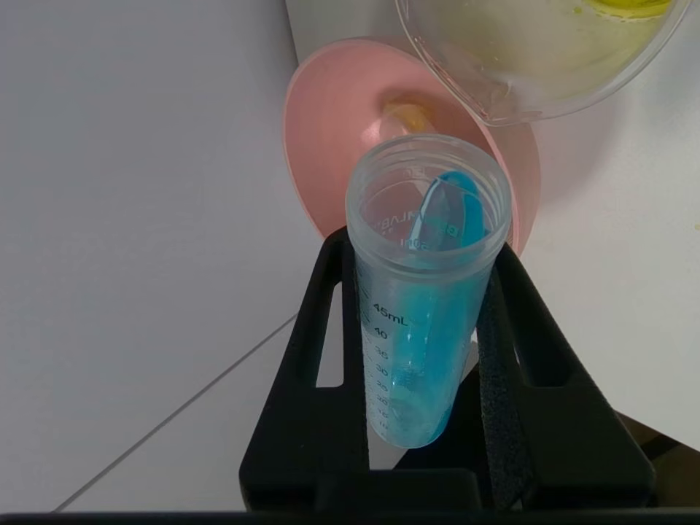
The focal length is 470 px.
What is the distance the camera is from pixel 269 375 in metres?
0.431

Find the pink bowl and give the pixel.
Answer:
[335, 117]

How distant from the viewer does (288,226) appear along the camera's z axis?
1.269 feet

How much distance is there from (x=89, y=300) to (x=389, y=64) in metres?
0.220

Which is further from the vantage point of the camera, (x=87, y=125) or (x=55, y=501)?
(x=55, y=501)

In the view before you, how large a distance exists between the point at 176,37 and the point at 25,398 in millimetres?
224

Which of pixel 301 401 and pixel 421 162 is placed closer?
pixel 301 401

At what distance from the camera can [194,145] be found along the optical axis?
0.303 metres

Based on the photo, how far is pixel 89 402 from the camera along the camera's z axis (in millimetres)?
308

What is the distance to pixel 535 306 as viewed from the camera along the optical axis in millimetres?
92

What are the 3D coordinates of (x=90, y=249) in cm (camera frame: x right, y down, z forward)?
(-14.9, -0.8, 27.8)

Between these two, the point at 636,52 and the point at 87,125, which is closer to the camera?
the point at 636,52

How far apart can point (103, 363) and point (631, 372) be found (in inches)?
13.26

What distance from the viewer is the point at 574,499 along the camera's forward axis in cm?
6.2

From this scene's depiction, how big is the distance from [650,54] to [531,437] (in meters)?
0.198

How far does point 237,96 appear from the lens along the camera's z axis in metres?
0.313

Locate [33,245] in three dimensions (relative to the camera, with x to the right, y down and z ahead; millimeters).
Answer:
(-166, -9, 255)

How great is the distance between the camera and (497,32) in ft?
0.751

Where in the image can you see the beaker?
(534, 65)
